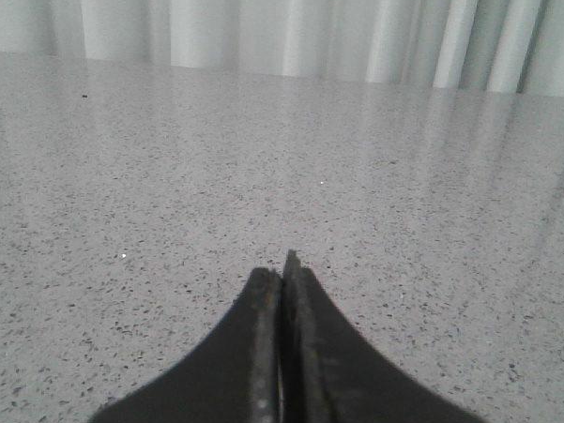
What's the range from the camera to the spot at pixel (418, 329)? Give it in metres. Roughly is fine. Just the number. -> 0.22
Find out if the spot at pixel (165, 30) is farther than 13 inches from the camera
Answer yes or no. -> yes
